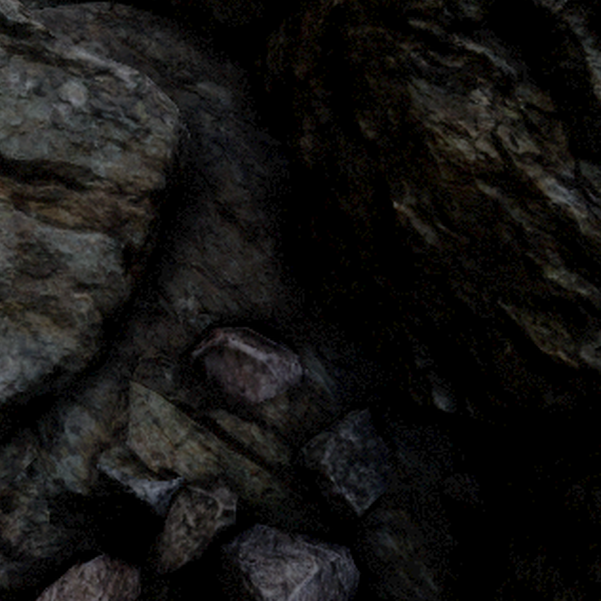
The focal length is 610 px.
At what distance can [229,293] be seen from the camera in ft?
13.3

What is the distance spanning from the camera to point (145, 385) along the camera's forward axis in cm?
351

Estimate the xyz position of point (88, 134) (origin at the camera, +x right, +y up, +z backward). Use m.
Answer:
(-1.27, 0.97, -3.54)

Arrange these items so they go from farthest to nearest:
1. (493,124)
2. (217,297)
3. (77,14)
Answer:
(77,14)
(217,297)
(493,124)

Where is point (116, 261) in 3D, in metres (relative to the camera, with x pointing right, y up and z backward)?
(-1.12, 0.23, -3.57)

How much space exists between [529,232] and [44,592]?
2921 mm

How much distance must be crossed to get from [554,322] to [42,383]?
8.65 feet

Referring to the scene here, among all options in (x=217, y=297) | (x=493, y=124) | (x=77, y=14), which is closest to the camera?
(x=493, y=124)

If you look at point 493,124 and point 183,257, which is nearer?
point 493,124

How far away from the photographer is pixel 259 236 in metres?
4.36

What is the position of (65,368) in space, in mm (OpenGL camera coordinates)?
(-1338, -385, -3278)

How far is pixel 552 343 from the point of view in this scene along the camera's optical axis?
10.2 feet

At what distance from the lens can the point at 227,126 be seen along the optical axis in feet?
15.6

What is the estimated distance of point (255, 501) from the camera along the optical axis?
3.39m

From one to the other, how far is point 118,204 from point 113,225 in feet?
0.43

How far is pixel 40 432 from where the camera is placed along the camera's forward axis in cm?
319

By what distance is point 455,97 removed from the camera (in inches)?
128

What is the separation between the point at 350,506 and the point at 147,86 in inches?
111

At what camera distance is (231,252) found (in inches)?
166

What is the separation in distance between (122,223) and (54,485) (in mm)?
1580

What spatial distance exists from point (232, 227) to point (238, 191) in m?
0.33

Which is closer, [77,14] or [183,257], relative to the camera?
[183,257]
